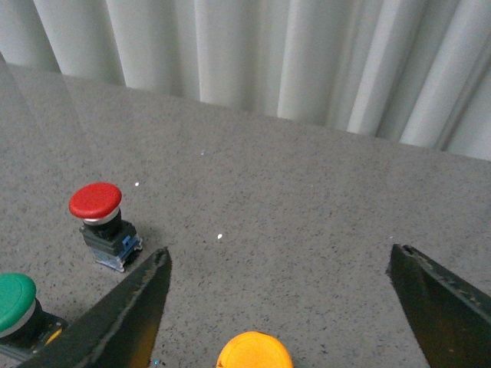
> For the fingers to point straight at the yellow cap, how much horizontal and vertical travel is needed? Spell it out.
Zero inches to the left / three inches down
